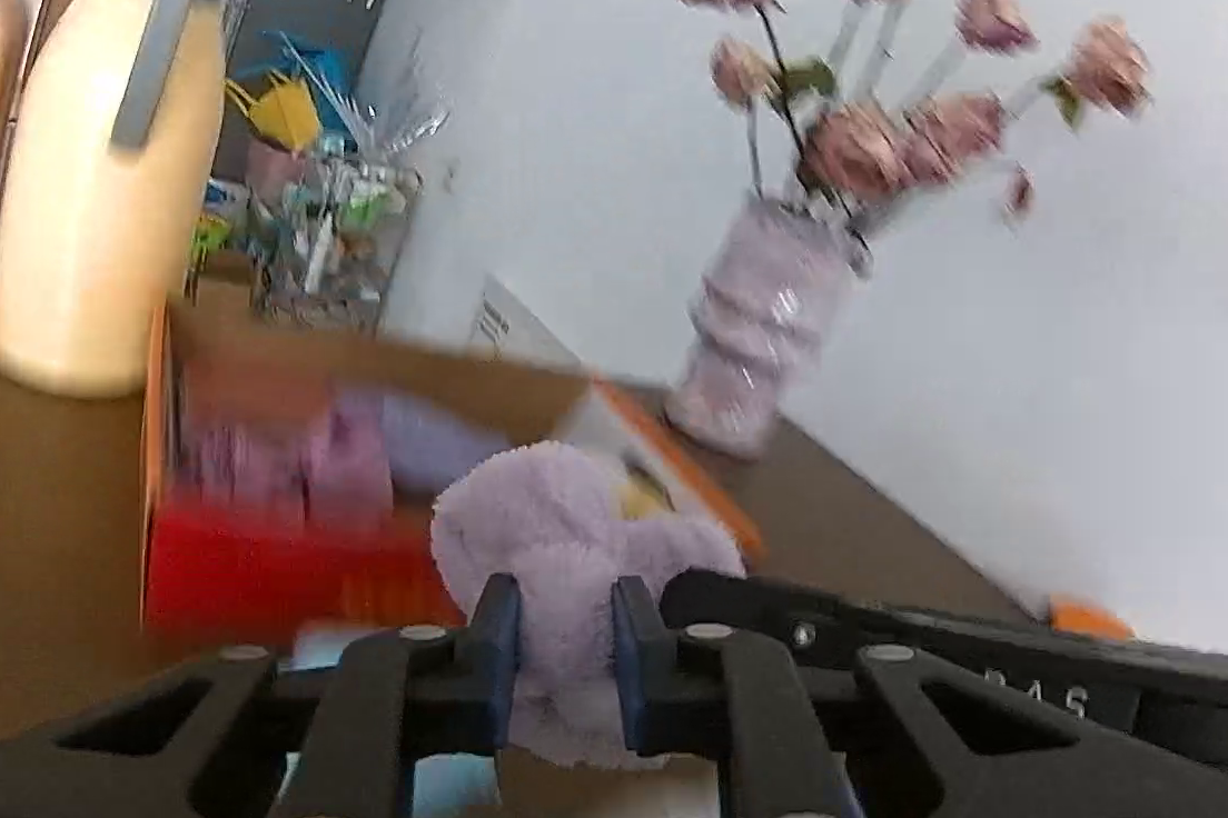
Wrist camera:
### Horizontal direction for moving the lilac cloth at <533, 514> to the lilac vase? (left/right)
right

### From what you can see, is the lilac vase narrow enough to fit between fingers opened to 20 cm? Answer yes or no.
yes

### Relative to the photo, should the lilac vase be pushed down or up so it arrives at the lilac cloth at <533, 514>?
down

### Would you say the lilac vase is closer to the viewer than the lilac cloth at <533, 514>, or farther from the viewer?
farther

